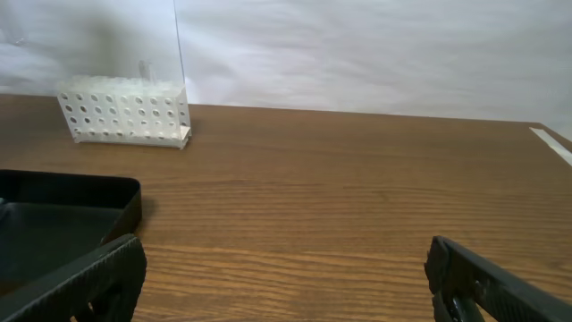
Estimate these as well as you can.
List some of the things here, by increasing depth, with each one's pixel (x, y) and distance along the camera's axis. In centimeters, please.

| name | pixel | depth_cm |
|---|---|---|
| black plastic tray | [48, 221] | 32.6 |
| white perforated rack | [97, 108] | 44.5 |

